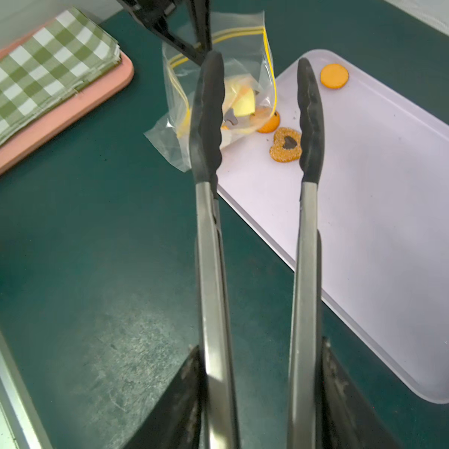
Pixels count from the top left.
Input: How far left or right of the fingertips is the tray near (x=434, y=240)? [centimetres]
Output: That's 20cm right.
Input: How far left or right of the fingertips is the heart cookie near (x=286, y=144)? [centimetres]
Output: That's 4cm right.
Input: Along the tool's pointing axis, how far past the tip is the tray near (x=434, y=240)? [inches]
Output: Approximately 8in.
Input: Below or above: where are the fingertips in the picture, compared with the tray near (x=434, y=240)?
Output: The fingertips appear below the tray near (x=434, y=240) in the picture.
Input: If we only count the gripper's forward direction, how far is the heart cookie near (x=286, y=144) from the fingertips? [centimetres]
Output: Around 30cm forward.
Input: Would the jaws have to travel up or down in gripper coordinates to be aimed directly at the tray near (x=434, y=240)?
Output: The gripper should go down.
